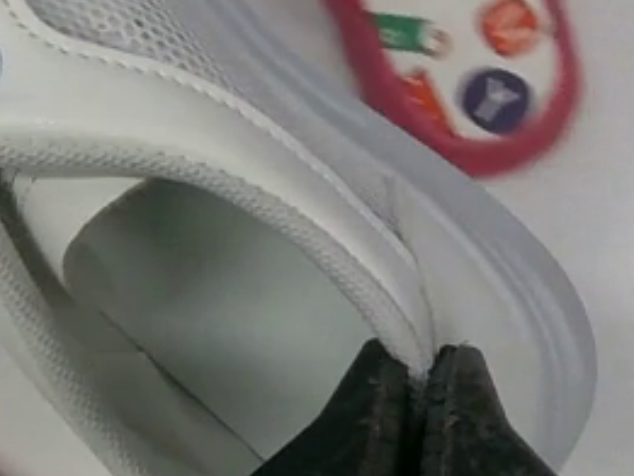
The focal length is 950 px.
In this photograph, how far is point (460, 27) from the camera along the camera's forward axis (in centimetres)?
35.0

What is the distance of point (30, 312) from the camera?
0.16 meters

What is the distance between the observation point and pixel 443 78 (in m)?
0.35

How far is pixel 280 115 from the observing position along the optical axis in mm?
147

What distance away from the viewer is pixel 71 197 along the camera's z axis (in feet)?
0.51

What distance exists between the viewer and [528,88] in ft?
1.13

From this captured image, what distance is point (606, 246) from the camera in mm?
373

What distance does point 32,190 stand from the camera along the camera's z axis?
0.16 m

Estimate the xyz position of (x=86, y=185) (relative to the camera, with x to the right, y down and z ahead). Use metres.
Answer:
(-0.035, -0.008, 0.154)

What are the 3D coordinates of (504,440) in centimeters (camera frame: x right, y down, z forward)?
(2.0, 2.1, 9.8)

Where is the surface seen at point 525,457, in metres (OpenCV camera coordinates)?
(0.021, 0.022, 0.093)

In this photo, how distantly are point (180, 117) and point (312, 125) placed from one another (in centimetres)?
2.0

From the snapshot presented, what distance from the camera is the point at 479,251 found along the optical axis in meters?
0.15
